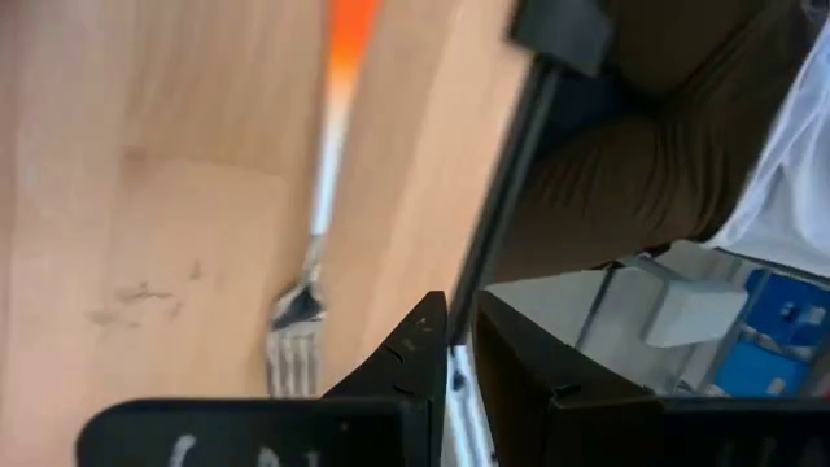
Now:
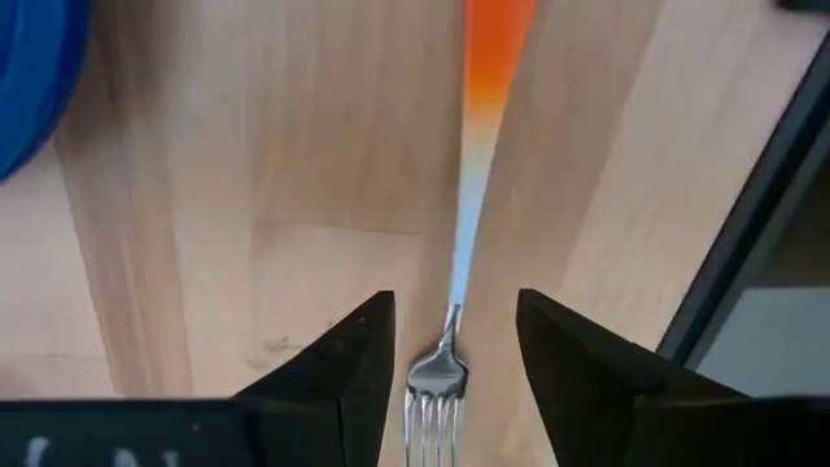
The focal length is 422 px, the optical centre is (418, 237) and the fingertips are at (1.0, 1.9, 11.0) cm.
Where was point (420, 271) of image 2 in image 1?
[284, 210]
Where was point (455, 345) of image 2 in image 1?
[318, 282]
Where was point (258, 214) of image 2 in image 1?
[130, 144]
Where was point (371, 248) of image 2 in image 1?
[240, 186]
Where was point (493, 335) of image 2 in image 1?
[345, 268]
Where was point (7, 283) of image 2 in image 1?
out of view
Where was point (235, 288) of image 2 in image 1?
[90, 226]
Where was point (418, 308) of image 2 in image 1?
[281, 246]
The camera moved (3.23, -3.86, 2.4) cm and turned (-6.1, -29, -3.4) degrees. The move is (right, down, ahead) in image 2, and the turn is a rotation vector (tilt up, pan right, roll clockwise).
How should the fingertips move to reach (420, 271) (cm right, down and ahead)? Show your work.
Match in image 1: (284, 210)
Lens distortion: small
Corrected for the turn = (284, 210) rotated by (6.1, 29, 3.4) degrees = (506, 163)
Disparity in y = 163 - 271 = -108 px
Pixels from centre = 163 - 237 = -74 px
Depth = (focal length * move down - pixels from centre * move ahead) / disparity = (422 * (-3.86) - (-74) * 2.4) / (-108) = (-1628.92 - (-177.6)) / (-108) = -1451.32 / (-108) = 13.4 cm
Right of the camera = (x - centre x) * depth / focal length = (420 - 418) * 13.4 / 422 = 0.1 cm
Down from the camera = (y - centre y) * depth / focal length = (271 - 237) * 13.4 / 422 = 1.1 cm
Offset = (right, down, depth) - fingertips = (0.1, 1.1, 13.4) - (1.0, 1.9, 11.0) = (-0.9, -0.8, 2.4) cm
Between the fingers? no
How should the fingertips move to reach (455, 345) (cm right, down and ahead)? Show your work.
Match in image 1: (318, 282)
Lens distortion: small
Corrected for the turn = (318, 282) rotated by (6.1, 29, 3.4) degrees = (535, 237)
Disparity in y = 237 - 345 = -108 px
Pixels from centre = 237 - 237 = 0 px
Depth = (focal length * move down - pixels from centre * move ahead) / disparity = (422 * (-3.86) - 0 * 2.4) / (-108) = (-1628.92 - 0) / (-108) = -1628.92 / (-108) = 15.1 cm
Right of the camera = (x - centre x) * depth / focal length = (455 - 418) * 15.1 / 422 = 1.3 cm
Down from the camera = (y - centre y) * depth / focal length = (345 - 237) * 15.1 / 422 = 3.9 cm
Offset = (right, down, depth) - fingertips = (1.3, 3.9, 15.1) - (1.0, 1.9, 11.0) = (0.3, 2.0, 4.1) cm
Between the fingers? no
